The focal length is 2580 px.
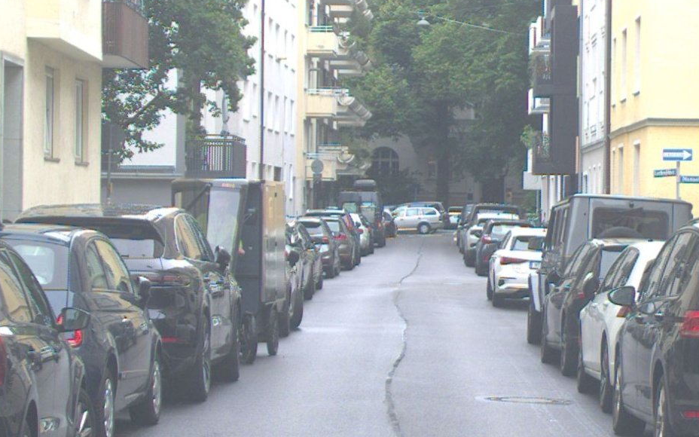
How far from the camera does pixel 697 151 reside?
62.3 metres

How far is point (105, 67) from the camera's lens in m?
47.3

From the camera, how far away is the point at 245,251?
2818 cm

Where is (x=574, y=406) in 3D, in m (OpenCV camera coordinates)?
(1.95, 1.61, 22.27)

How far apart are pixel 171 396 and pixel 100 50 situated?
25069 mm

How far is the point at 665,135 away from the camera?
66.2 meters

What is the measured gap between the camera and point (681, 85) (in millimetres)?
64426

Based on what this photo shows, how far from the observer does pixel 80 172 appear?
1718 inches

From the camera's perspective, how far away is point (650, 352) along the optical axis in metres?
18.6

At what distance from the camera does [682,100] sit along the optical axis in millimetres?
64446

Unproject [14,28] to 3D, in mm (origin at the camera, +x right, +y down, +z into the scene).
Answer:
(-4717, -2659, 36587)

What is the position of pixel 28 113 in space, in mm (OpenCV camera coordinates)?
(-4877, -1588, 39466)

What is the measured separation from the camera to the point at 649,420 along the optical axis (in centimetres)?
1914
